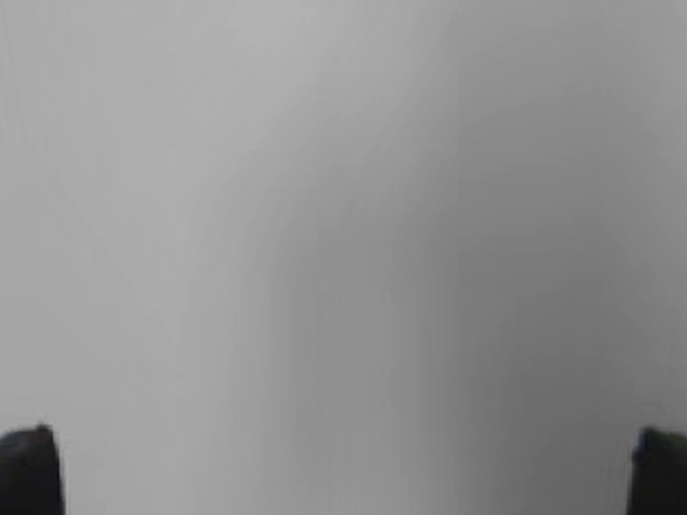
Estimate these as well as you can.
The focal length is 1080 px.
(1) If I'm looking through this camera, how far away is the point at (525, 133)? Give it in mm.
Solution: approximately 289 mm
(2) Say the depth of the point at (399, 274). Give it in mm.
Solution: approximately 301 mm
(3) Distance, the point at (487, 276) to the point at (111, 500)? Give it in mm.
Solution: approximately 131 mm
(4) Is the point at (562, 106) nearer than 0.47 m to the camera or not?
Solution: yes
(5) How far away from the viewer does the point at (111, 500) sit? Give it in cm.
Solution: approximately 32.4 cm
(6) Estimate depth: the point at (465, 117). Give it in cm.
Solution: approximately 29.0 cm
